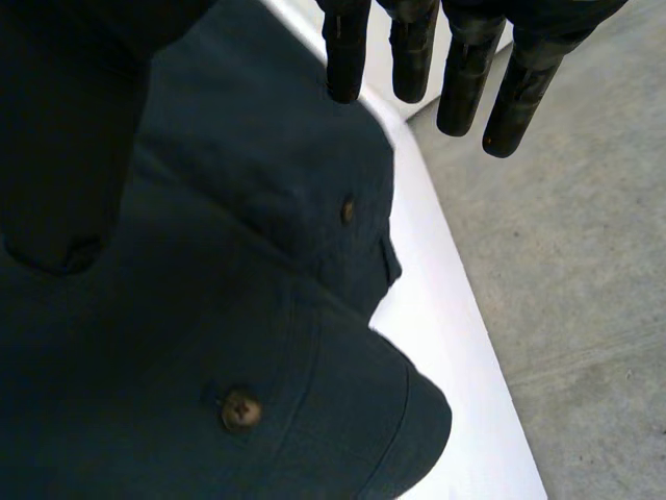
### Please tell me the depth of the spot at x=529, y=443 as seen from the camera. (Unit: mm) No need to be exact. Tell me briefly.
About 554 millimetres from the camera.

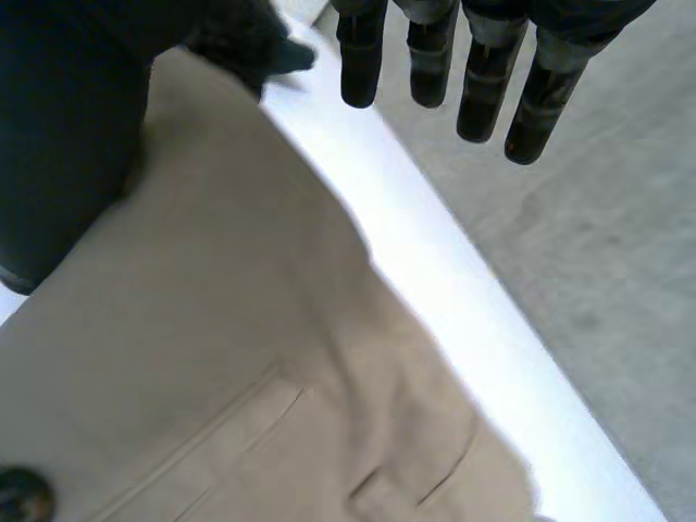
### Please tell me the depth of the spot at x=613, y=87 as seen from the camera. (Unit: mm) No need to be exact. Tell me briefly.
About 588 millimetres from the camera.

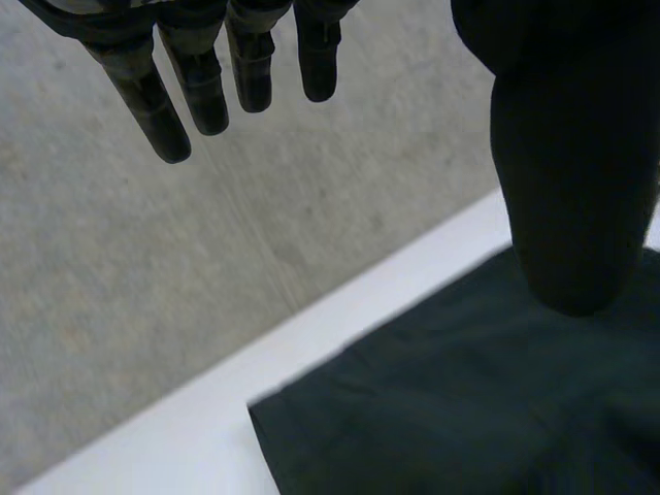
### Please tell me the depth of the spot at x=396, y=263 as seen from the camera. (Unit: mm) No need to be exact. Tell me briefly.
About 729 millimetres from the camera.

